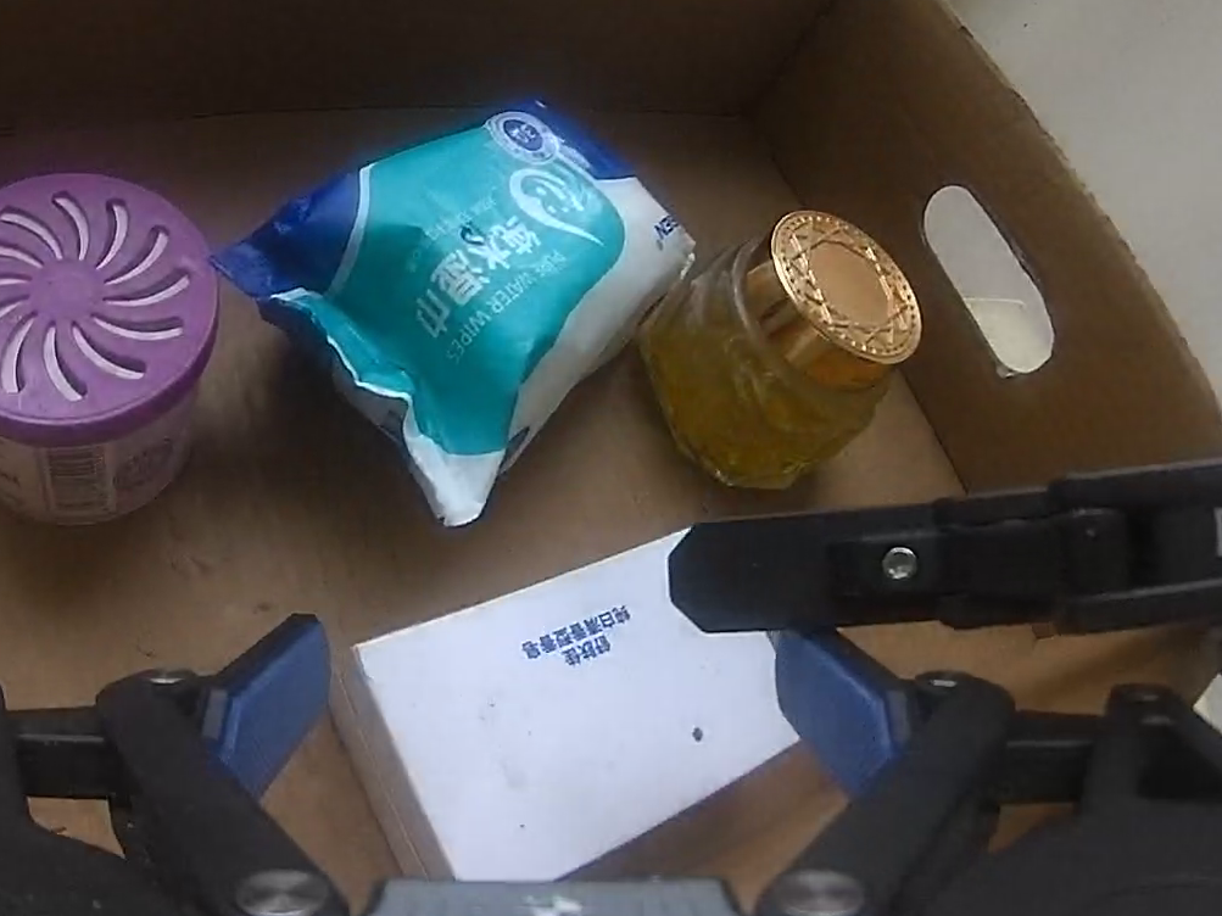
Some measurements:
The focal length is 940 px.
Which is further into the scene, the gold patterned lid seen at (x=825, y=294) or the white carton seen at (x=514, y=683)?
The gold patterned lid is more distant.
How broad is the teal packet seen at (x=459, y=277)?
About 7.1 cm across.
What's the gold patterned lid seen at (x=825, y=294)'s width?
Approximately 5.1 cm.
Depth of the cardboard box seen at (x=162, y=18) from the viewer?
Estimated at 25.6 cm.
